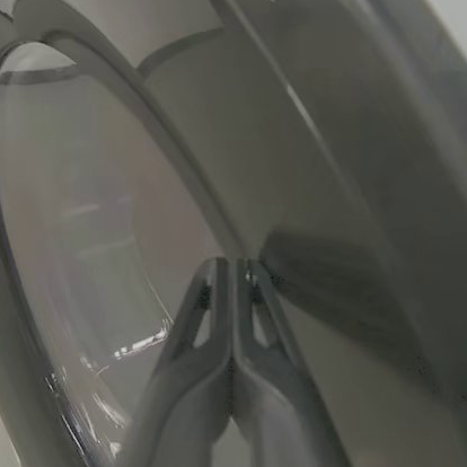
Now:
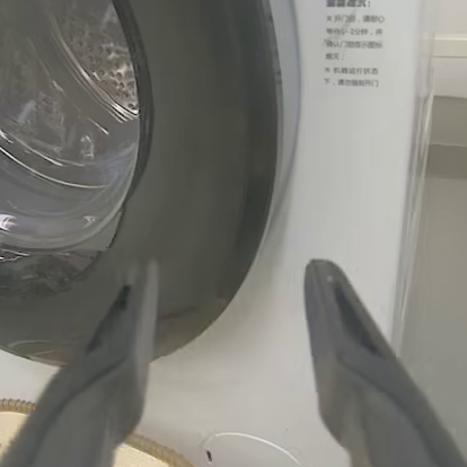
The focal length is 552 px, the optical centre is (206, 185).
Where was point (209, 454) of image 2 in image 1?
out of view
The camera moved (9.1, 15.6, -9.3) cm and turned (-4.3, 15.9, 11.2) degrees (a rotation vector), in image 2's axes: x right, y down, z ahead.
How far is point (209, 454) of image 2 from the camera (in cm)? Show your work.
Match in image 1: out of view, so can't triangulate
Depth by eye: about 49.0 cm
